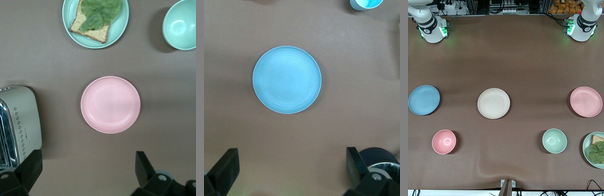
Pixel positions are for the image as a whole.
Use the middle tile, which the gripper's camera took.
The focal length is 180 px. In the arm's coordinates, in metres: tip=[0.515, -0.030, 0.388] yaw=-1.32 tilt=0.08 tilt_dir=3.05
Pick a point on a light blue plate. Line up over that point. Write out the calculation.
Light blue plate: pixel (287, 79)
Spot straight below the gripper: (303, 78)
Offset right in the picture: about -0.049 m
Offset up in the picture: about -0.002 m
Picture right, in the arm's axes = (cos(yaw), sin(yaw)) = (cos(-1.32), sin(-1.32)) = (0.248, -0.969)
Picture up, in the arm's axes = (-sin(yaw), cos(yaw)) = (0.969, 0.248)
Move = offset right * picture right + offset up * picture up = -0.049 * (0.248, -0.969) + (-0.002) * (0.969, 0.248) = (-0.014, 0.047) m
Goal = tip + move = (0.515, -0.030) + (-0.014, 0.047) = (0.501, 0.017) m
Distance to move = sqrt((-0.014)^2 + 0.047^2) = 0.049 m
Already lined up (within 0.02 m)? 0.049 >= 0.02, so no
